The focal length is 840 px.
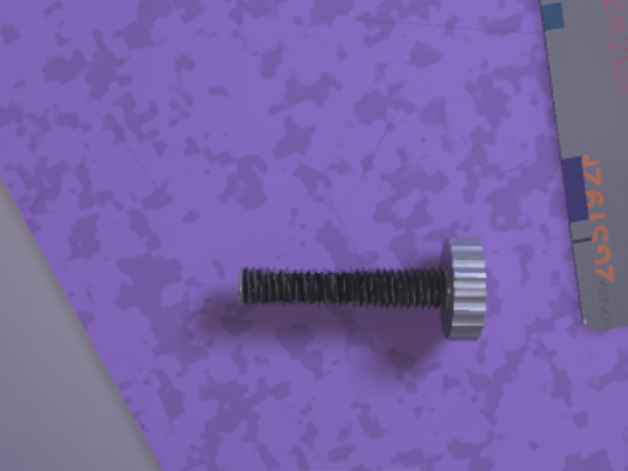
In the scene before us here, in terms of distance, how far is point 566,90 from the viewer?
0.159 meters

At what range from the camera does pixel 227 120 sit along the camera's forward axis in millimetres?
161

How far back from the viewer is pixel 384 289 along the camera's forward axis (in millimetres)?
154

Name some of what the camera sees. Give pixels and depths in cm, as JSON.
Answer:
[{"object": "bolt", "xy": [387, 288], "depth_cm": 15.3}]

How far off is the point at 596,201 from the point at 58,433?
0.118 m

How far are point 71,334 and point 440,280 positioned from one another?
2.94 inches

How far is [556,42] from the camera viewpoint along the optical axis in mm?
158

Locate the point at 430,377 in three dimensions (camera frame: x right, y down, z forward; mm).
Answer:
(24, 29, 169)

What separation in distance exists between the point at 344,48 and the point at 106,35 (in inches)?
1.78

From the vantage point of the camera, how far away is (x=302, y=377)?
6.68 inches

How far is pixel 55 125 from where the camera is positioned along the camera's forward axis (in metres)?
0.161

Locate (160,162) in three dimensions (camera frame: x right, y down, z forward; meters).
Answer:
(-0.030, -0.014, 0.163)

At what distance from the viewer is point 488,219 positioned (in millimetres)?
164

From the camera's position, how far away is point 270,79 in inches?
6.29
